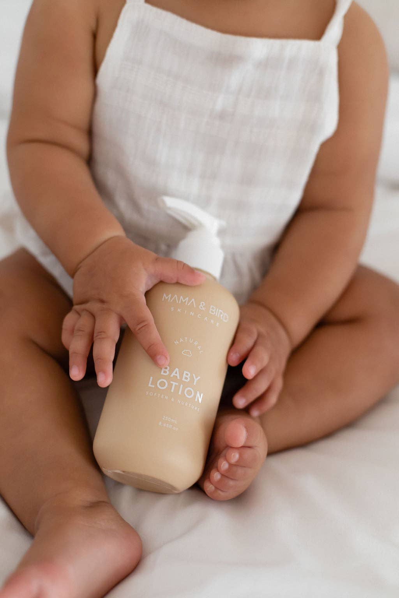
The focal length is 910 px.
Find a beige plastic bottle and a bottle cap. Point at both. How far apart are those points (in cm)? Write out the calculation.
Beige plastic bottle: at (179, 390), depth ~ 51.4 cm
Bottle cap: at (197, 237), depth ~ 55.4 cm
Difference across the image ~ 9.0 cm
Depth difference = 55.4 - 51.4 = 4.0 cm
Straight-line distance = sqrt(difference across the image**2 + depth difference**2) = sqrt(9.0**2 + 4.0**2) = 9.8 cm
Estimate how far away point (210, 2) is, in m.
0.671
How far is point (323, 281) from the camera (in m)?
0.678
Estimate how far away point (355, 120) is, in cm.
69.1
